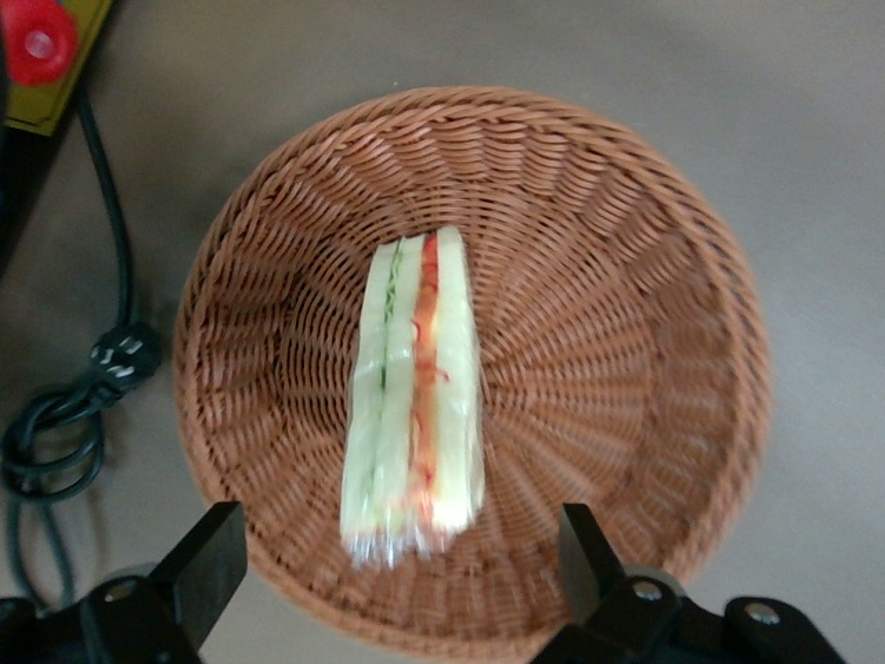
Q1. Estimate the gripper-frame move that brings the fingertips to the basket near (x=595, y=346).
A1. That's 9 centimetres to the right, 3 centimetres up and 14 centimetres forward.

Q2. my fingertips and the sandwich near (x=415, y=401): how far apart?
A2. Around 6 centimetres to the sandwich near (x=415, y=401).

